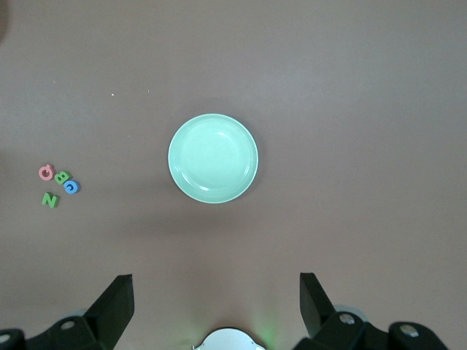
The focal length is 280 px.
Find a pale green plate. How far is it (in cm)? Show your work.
Position in the image: (213, 158)
Endpoints: (168, 158), (258, 158)
Size in the image = 258 - 168 = 90 px
Physical size ≈ 19.9 cm
Distance = focal length × physical size / size in the image = 280 × 19.9 / 90 = 61.9 cm
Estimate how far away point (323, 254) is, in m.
0.68
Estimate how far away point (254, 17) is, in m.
0.59
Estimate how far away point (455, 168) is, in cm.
63.0
